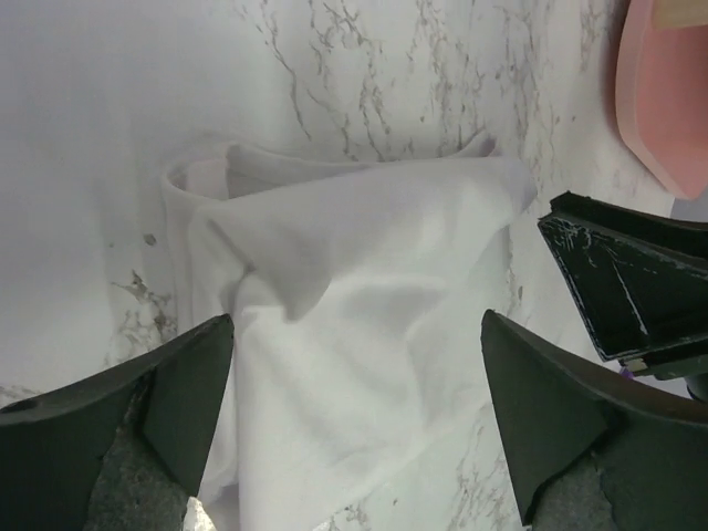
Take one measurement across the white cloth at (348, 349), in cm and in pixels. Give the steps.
Physical size ≈ 17.2 cm
Edges: (348, 164), (348, 502)
Size in the image = 502 - 164 = 338 px
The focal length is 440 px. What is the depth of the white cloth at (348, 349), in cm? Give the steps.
Depth = focal length * physical size / size in the image = 440 * 17.2 / 338 = 22.4 cm
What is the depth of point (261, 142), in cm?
18.3
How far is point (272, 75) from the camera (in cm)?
17.9
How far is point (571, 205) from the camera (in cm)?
26.2
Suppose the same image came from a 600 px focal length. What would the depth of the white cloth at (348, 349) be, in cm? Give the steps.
Depth = focal length * physical size / size in the image = 600 * 17.2 / 338 = 30.5 cm
